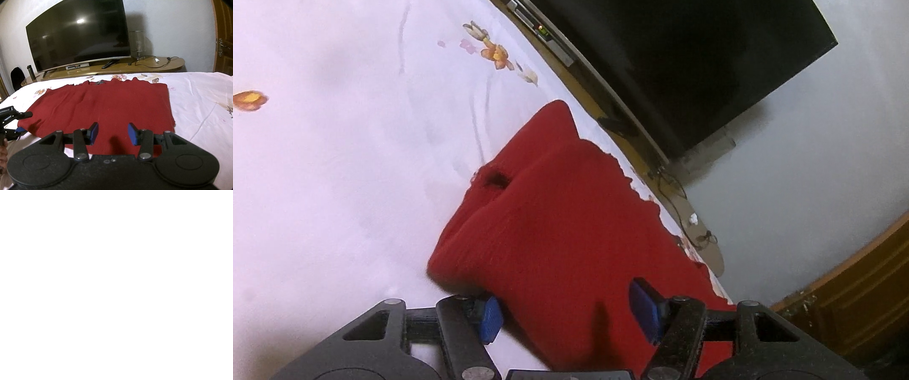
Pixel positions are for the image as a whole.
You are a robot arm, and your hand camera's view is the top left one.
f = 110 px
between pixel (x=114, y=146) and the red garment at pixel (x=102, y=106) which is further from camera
The red garment at pixel (x=102, y=106).

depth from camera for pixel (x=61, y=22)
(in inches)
Roughly 29.4 inches.

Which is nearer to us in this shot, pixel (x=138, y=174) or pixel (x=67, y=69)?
Pixel (x=138, y=174).

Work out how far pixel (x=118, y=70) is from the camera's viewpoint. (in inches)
Roughly 30.6 inches.

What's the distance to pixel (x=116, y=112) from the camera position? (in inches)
Roughly 9.2 inches.

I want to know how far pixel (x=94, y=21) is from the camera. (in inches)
Roughly 28.4 inches.

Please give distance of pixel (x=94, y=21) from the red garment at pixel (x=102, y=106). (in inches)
Roughly 32.4 inches.

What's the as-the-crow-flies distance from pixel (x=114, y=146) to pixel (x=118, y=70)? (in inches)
Roughly 26.5 inches.

